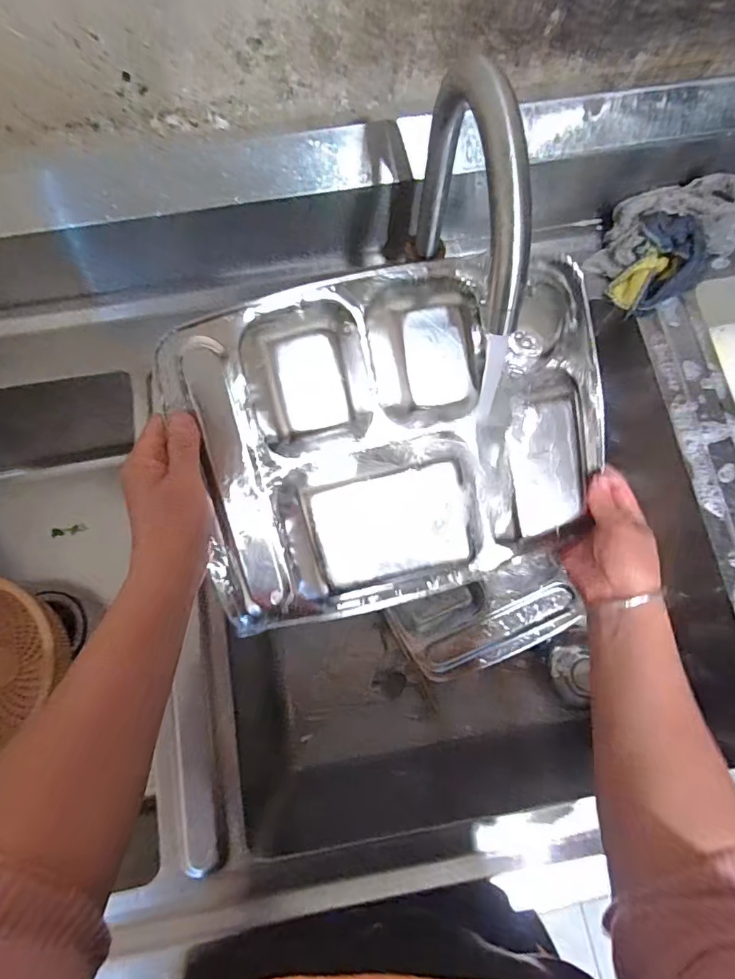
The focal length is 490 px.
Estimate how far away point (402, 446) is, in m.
0.382
